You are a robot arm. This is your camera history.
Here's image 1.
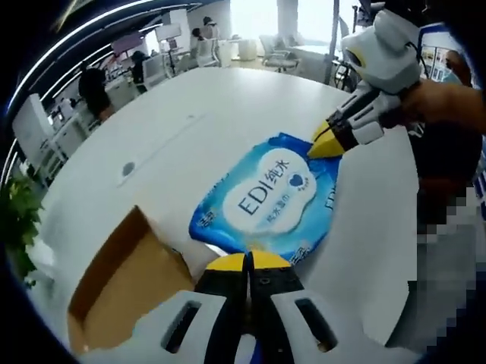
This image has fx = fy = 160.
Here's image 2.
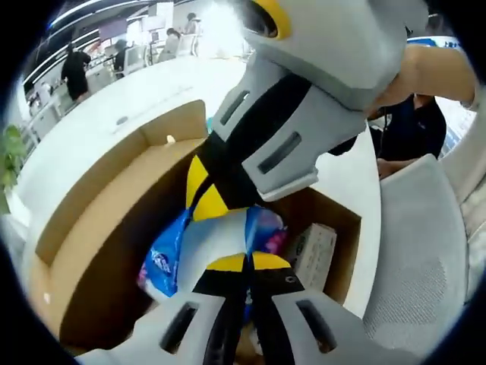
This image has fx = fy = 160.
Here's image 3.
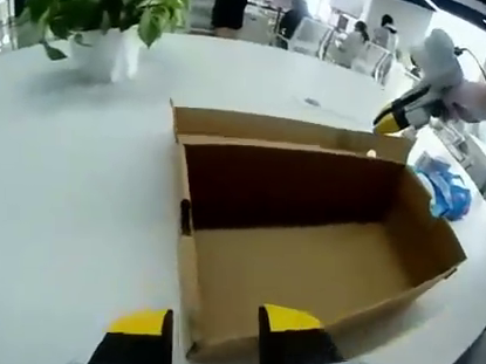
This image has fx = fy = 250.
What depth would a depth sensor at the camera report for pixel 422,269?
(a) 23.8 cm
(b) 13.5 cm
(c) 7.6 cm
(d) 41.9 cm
a
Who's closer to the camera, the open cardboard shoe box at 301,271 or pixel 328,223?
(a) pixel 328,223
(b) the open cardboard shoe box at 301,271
b
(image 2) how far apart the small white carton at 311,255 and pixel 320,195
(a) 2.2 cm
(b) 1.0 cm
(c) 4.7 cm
c
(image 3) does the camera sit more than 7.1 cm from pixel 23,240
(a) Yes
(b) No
a
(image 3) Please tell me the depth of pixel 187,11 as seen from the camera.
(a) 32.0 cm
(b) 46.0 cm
b
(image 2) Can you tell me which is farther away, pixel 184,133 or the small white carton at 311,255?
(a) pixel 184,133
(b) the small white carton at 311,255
a
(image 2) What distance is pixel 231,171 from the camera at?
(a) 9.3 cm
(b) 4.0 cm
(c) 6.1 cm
a
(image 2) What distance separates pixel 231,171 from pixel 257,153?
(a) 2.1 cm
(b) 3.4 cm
a
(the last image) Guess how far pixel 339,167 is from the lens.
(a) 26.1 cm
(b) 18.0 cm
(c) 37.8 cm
a
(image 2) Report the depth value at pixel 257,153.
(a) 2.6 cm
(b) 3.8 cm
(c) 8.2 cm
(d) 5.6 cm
c
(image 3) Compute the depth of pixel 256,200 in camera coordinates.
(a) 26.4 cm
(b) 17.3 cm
a
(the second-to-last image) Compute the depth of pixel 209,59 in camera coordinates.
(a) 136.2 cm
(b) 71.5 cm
b
